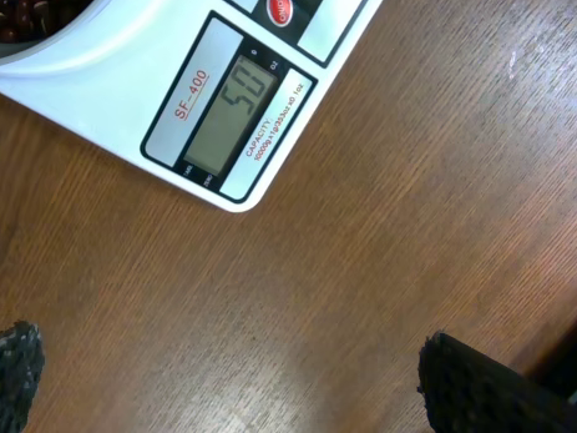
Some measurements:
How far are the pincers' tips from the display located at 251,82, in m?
0.122

